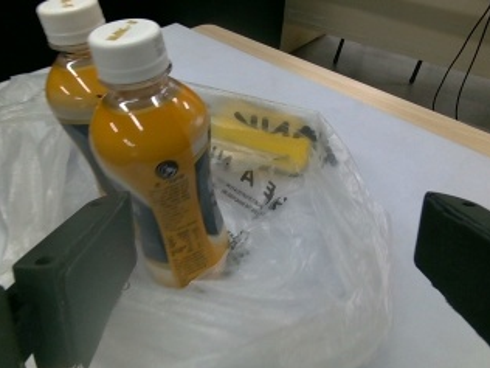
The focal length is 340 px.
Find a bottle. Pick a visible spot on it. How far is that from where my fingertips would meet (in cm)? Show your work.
Where the fingertips would meet: pixel (271, 205), depth ≈ 11.2 cm
Bottle: pixel (149, 135), depth ≈ 14.6 cm
Ahead = object depth - fingertip depth = 14.6 - 11.2 = 3.4 cm
Right of the fingertips ≈ -5.0 cm
Down from the fingertips ≈ -2.8 cm
Straight-line distance = √(ahead² + right² + down²) = √(3.4² + (-5.0)² + (-2.8)²) = 6.7 cm
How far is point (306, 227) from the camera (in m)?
0.25
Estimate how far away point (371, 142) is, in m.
0.34
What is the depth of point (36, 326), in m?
0.06
